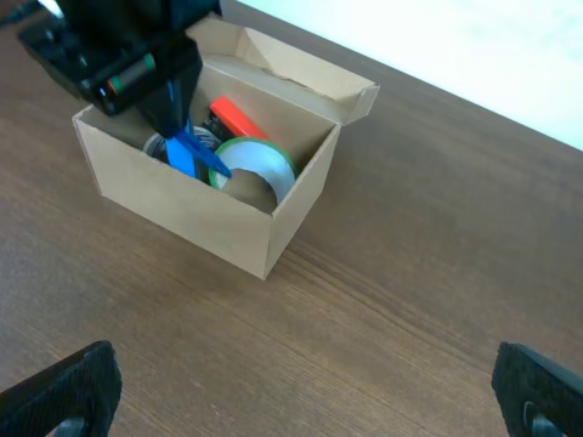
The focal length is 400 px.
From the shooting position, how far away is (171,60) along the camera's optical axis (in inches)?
9.70

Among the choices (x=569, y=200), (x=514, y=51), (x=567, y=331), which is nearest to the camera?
(x=567, y=331)

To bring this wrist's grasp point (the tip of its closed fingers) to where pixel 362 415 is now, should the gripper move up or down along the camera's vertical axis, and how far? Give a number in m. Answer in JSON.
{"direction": "down", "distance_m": 0.127}

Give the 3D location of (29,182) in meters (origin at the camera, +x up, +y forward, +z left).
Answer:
(0.037, 0.411, 0.266)

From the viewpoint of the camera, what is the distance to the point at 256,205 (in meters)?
0.422

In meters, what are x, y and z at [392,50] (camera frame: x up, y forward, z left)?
(0.270, 0.623, -0.163)

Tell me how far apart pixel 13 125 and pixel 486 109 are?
64.0cm

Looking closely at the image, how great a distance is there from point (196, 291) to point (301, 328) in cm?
10.2

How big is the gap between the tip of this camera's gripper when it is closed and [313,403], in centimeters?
25.4

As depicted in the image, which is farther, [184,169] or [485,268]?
[485,268]

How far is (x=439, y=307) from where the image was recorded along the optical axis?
15.18 inches

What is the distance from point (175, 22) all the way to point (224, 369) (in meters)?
0.258

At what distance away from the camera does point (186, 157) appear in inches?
13.88

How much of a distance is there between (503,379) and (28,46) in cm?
27.3

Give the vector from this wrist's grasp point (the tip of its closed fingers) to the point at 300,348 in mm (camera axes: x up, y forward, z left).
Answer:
(-80, 250, -4)

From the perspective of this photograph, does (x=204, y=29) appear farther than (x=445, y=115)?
No

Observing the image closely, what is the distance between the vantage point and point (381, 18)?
1.964ft

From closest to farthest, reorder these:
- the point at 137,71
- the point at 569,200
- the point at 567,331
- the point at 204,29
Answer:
the point at 137,71 → the point at 567,331 → the point at 204,29 → the point at 569,200

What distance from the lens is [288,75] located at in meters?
0.507

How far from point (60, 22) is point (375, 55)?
0.516m

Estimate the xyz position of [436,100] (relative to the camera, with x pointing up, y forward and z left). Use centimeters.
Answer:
(18.4, 60.1, -22.6)

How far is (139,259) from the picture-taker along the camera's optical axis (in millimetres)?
376

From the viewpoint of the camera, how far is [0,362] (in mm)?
310

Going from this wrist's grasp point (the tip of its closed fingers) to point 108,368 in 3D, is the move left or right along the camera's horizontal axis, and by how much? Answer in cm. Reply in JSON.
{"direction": "left", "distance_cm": 4.7}

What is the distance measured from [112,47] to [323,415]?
299 mm

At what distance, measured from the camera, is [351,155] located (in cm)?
49.9

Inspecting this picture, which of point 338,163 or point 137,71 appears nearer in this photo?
point 137,71
